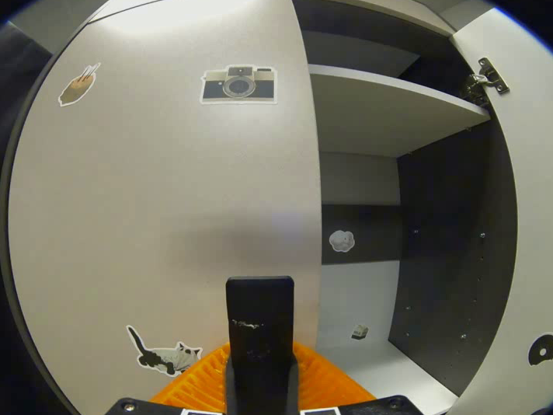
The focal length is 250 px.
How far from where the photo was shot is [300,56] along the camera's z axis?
0.147 meters

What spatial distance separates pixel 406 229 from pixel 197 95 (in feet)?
1.433

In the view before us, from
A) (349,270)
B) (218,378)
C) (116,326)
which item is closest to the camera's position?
(218,378)

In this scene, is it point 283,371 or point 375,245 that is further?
point 375,245

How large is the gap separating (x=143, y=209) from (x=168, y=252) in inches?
1.26

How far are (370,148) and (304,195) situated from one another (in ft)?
1.052

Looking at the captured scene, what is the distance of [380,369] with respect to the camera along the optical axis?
12.80 inches

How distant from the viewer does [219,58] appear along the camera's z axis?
14.1 cm

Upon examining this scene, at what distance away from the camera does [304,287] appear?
0.131m

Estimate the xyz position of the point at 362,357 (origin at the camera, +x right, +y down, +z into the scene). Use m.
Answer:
(0.176, 0.323, 0.382)

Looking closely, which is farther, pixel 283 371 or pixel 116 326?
pixel 116 326

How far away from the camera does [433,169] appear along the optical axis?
1.111 feet

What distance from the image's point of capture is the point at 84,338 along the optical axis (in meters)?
0.114

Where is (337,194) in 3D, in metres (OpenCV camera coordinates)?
(0.112, -0.028, 0.449)

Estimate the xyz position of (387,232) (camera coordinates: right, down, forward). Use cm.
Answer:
(21.8, 5.1, 45.1)

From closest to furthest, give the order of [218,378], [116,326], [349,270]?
1. [218,378]
2. [116,326]
3. [349,270]

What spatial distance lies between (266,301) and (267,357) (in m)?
0.034

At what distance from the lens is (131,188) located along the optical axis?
0.419 ft

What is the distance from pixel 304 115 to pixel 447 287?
343 millimetres

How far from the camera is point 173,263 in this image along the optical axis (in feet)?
0.415

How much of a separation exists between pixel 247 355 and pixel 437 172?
382 millimetres

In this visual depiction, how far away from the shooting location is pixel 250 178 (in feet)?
0.442
